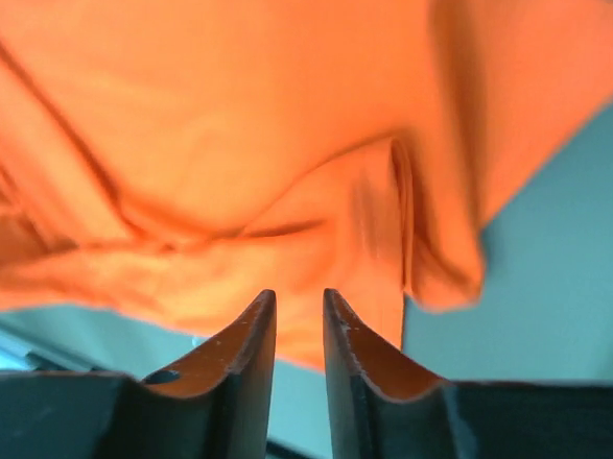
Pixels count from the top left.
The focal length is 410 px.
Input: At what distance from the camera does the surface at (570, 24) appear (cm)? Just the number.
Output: 13.4
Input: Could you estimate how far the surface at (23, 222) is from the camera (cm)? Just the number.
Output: 37.9
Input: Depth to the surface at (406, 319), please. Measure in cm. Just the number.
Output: 23.8
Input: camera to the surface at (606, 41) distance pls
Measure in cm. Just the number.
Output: 13.2
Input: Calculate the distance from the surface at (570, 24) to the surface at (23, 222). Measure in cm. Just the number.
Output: 43.2
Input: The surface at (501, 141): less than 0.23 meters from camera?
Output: yes
